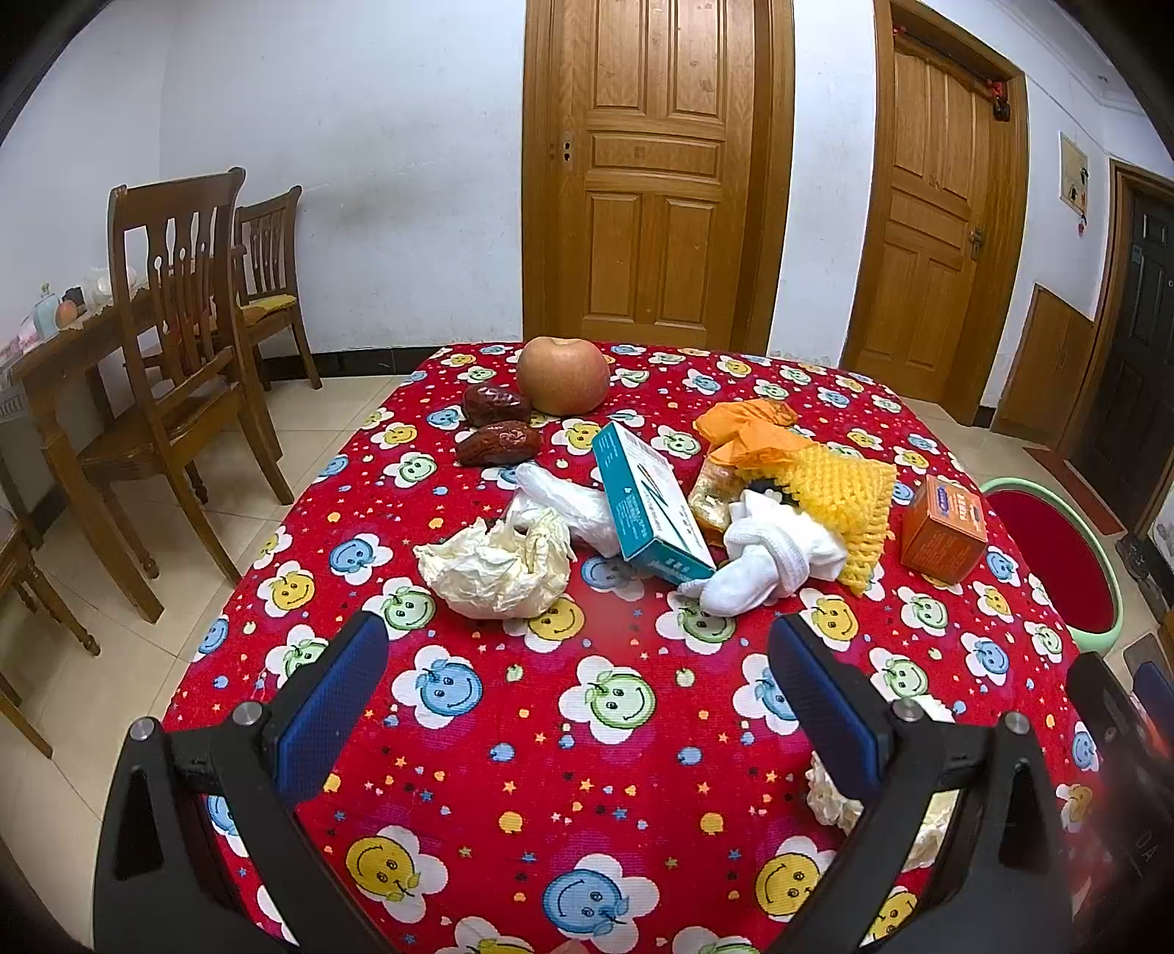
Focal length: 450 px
(1) What is the longest measurement of the white plastic bag seen at (491, 574)? A rough figure will do.
Solution: about 7 cm
(2) For a two-finger grasp, how wide is the white plastic bag seen at (491, 574)? A rough figure will do.
Solution: about 4 cm
(3) Between the orange box seen at (943, 534) and the teal box seen at (662, 541), how far is it? A rough figure will do.
Solution: about 18 cm
(4) Need the closer of the orange box seen at (943, 534) and the white plastic bag seen at (491, 574) to the camera.
Solution: the white plastic bag
